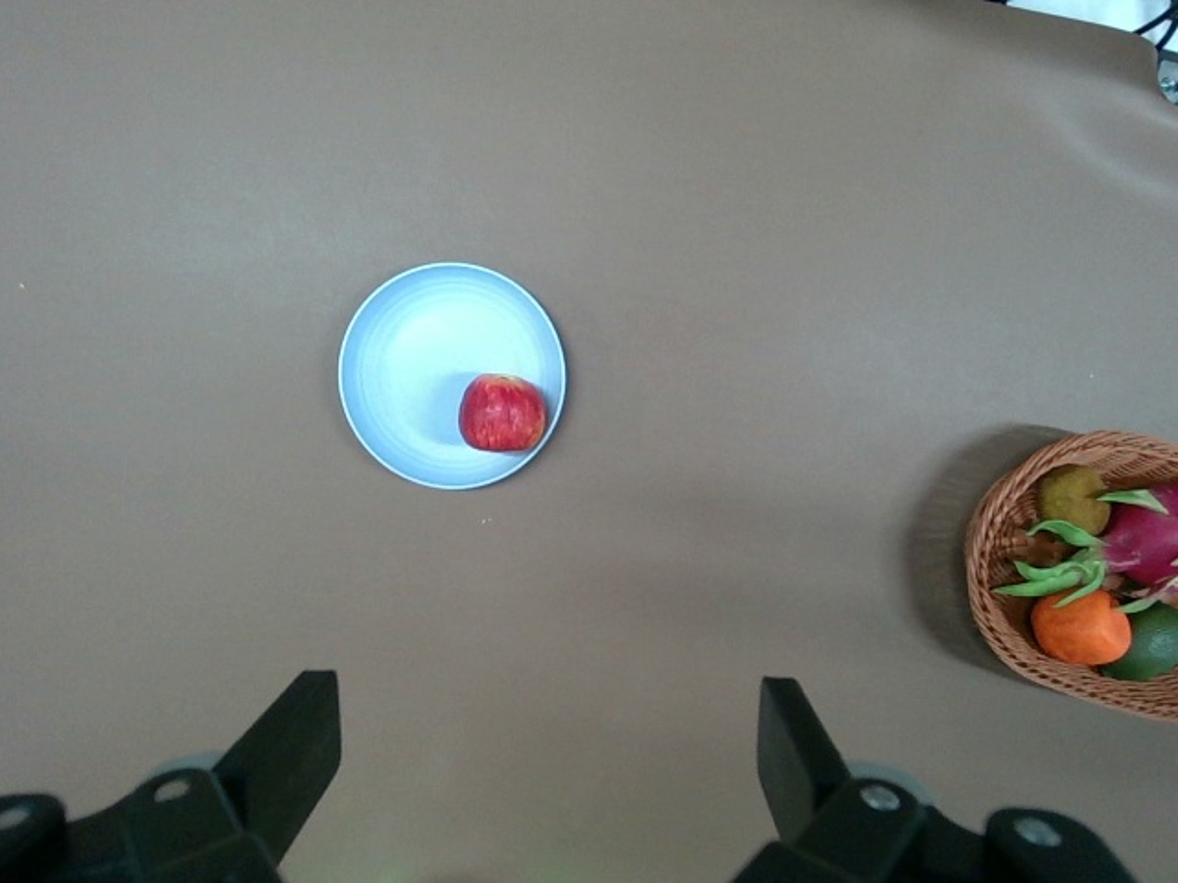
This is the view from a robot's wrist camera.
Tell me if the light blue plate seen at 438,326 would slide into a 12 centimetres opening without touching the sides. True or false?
false
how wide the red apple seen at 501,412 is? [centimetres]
It's about 7.2 centimetres across.
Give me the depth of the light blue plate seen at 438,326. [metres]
It's roughly 0.638 metres from the lens.
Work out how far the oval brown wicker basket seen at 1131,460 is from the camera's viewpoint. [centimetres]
64.4 centimetres, roughly.
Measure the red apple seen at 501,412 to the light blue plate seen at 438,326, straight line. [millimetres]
Around 113 millimetres.
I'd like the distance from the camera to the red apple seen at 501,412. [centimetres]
Roughly 58.8 centimetres from the viewpoint.
